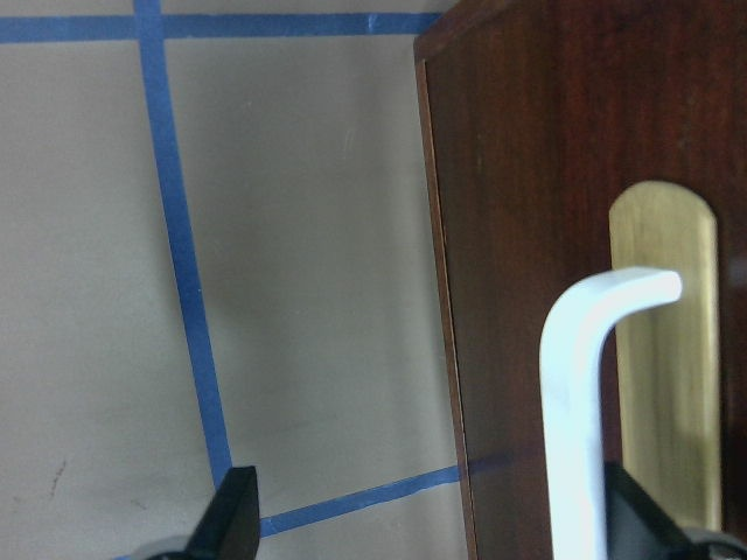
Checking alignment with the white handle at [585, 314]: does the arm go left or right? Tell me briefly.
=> The white handle at [585, 314] lies to the gripper's right.
